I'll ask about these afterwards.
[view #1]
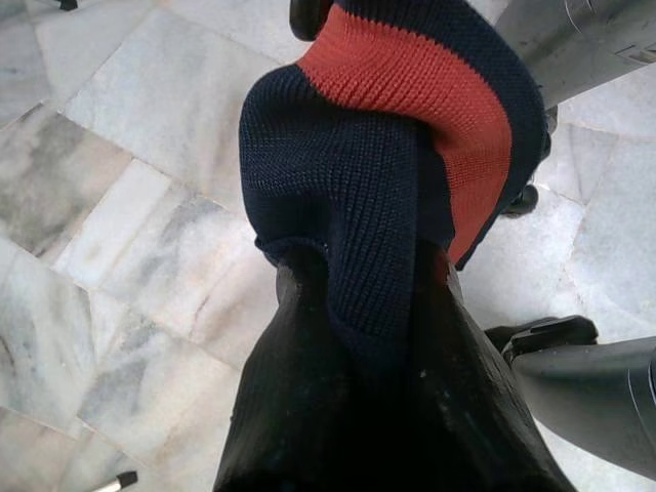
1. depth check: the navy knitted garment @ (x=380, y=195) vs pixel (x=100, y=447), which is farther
pixel (x=100, y=447)
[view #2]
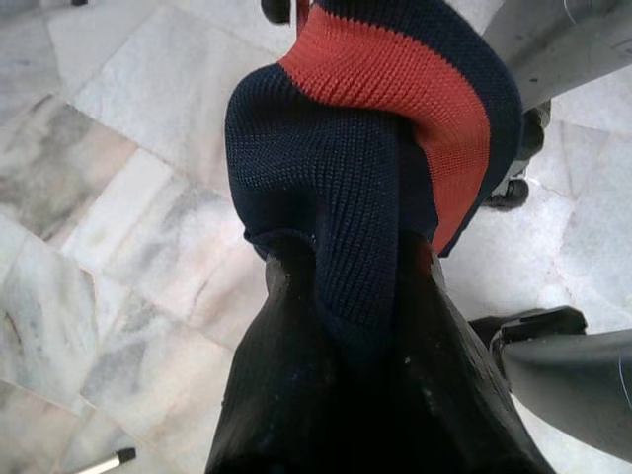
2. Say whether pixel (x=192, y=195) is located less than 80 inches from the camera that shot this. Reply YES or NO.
YES
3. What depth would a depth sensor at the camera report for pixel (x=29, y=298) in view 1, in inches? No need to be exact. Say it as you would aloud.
thirty-five inches
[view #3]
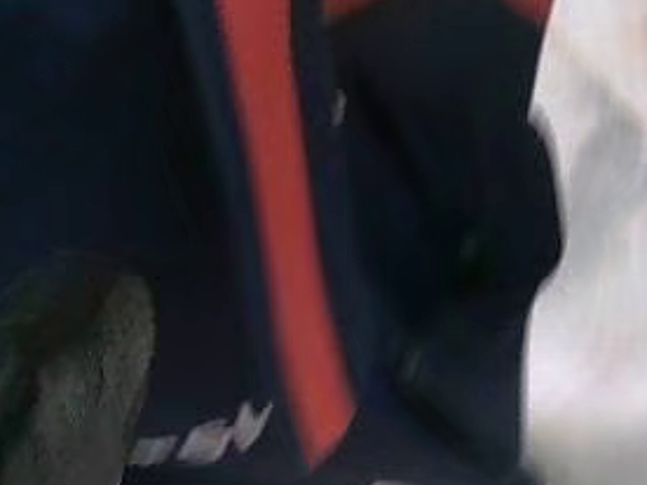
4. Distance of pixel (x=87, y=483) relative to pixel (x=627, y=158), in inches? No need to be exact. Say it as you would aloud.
thirty-three inches
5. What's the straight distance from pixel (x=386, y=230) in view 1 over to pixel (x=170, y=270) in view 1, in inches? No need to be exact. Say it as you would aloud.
thirty-three inches
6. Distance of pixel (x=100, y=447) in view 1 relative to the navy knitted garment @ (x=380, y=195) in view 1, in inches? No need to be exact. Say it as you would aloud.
thirty-nine inches
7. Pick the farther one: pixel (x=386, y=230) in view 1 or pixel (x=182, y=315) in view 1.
pixel (x=182, y=315) in view 1
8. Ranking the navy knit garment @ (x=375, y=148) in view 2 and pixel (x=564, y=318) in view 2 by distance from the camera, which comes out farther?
pixel (x=564, y=318) in view 2
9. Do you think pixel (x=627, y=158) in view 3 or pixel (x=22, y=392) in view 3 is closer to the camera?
pixel (x=22, y=392) in view 3
